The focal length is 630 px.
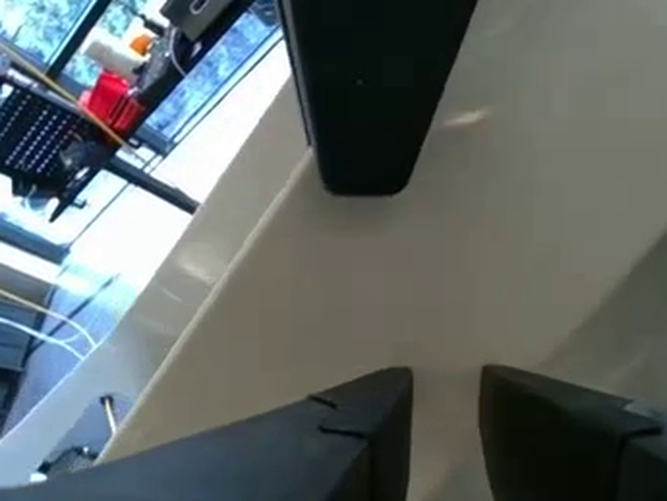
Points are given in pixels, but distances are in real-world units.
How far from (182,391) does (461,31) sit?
0.08 meters

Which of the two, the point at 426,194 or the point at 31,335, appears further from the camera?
the point at 31,335

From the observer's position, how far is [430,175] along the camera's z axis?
0.357ft

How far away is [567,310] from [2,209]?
4.46 m

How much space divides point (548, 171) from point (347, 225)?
3.8 cm

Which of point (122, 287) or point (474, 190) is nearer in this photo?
point (474, 190)

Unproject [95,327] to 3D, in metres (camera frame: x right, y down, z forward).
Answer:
(-1.300, 0.430, 3.543)

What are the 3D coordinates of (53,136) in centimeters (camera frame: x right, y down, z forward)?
(-93.8, -38.1, 221.3)

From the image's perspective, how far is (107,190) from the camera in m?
4.10

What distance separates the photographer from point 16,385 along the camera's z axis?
4.00 m

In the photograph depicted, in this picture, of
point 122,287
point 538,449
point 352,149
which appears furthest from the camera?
point 122,287

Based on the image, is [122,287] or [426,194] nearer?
[426,194]

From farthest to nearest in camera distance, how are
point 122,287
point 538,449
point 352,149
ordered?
point 122,287 > point 352,149 > point 538,449

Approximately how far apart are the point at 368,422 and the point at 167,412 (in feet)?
0.20

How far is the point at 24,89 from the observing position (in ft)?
6.86

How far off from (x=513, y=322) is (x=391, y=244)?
0.099 ft

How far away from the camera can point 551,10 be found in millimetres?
102

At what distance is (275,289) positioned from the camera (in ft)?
0.37

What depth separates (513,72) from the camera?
0.343 ft

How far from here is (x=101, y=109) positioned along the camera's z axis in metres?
2.20

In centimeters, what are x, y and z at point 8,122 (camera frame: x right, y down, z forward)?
(-105.5, -41.4, 215.9)

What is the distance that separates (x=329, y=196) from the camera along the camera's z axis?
4.24 inches

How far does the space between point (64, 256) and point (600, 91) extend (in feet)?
15.19
